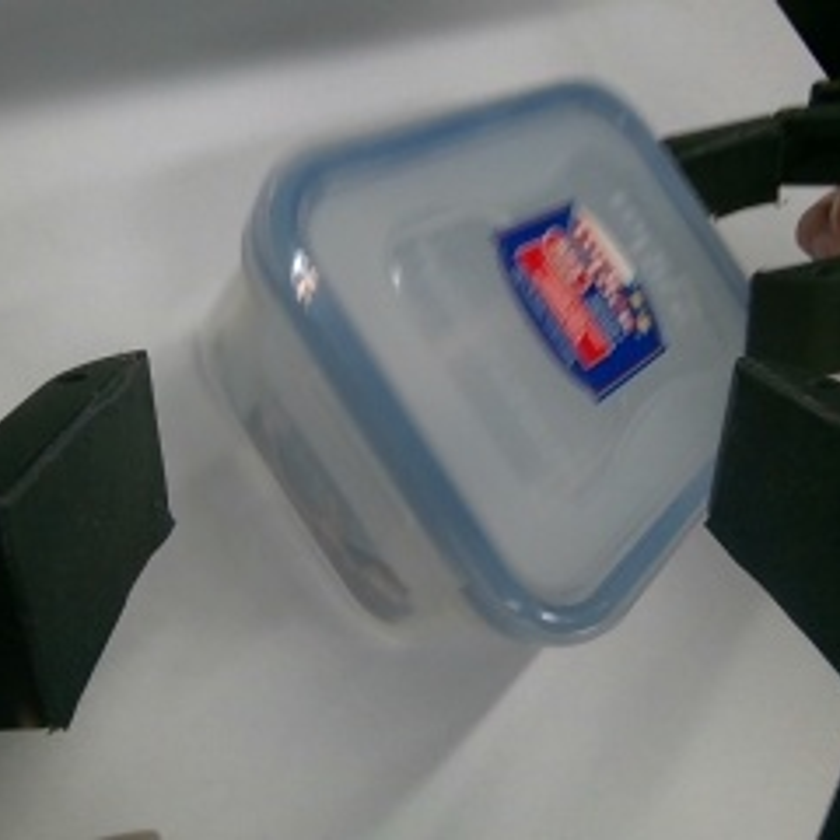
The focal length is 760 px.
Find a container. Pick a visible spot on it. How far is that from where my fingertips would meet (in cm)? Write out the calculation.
Where the fingertips would meet: pixel (457, 463), depth ~ 11.2 cm
Container: pixel (477, 341), depth ~ 12.6 cm
Forward = object depth - fingertip depth = 12.6 - 11.2 = 1.4 cm
Right of the fingertips ~ 0.5 cm
Down from the fingertips ~ -1.9 cm
Straight-line distance = sqrt(forward**2 + right**2 + down**2) = sqrt(1.4**2 + 0.5**2 + (-1.9)**2) = 2.4 cm
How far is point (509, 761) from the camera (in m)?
0.162
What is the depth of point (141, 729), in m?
0.126
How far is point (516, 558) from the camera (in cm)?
11.4
